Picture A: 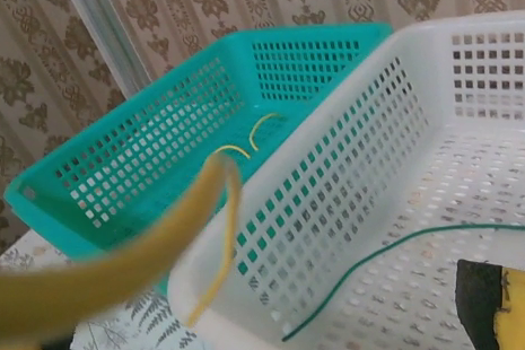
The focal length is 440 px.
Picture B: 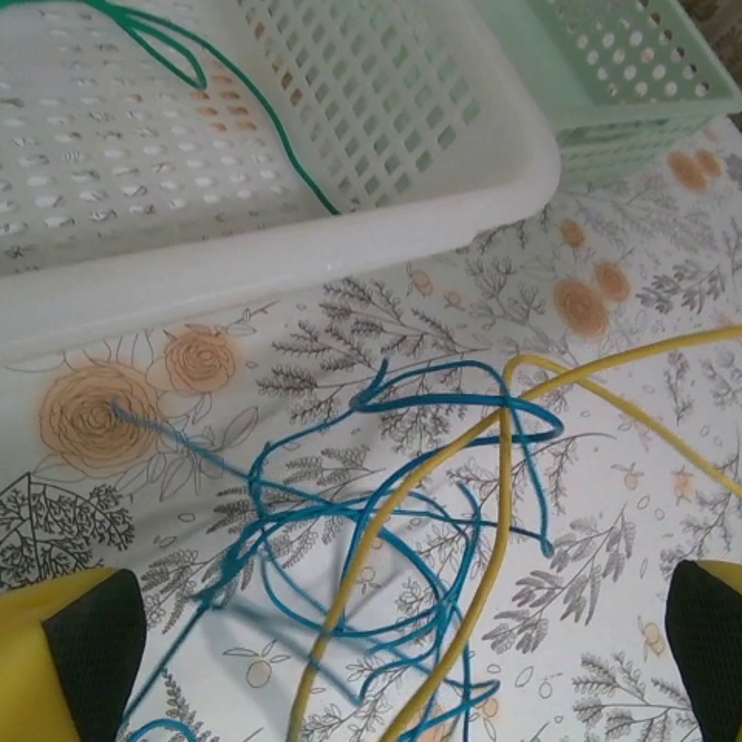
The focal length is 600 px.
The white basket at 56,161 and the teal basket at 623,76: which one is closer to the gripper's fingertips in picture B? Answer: white basket
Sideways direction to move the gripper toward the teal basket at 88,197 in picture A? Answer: left
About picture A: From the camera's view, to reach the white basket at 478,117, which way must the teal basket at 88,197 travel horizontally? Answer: right
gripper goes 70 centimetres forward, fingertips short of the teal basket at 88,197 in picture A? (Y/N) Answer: N
